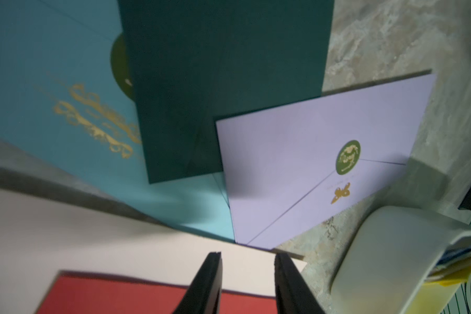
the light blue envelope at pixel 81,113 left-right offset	left by 6.8 cm
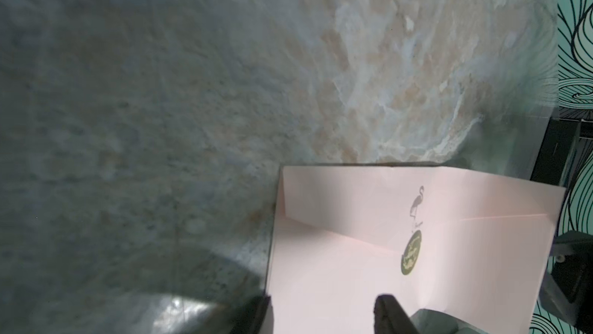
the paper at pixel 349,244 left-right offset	right by 1.4 cm
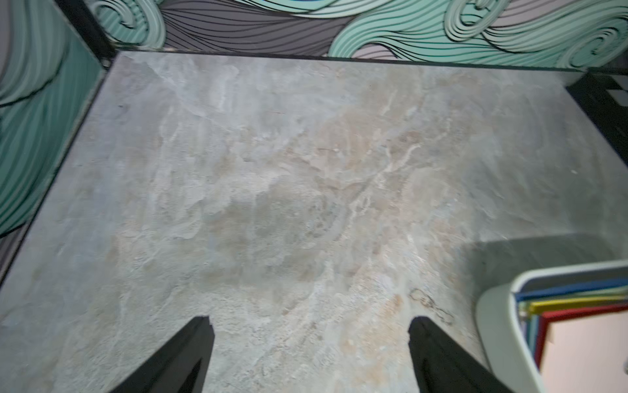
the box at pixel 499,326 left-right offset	right by 19.4 cm
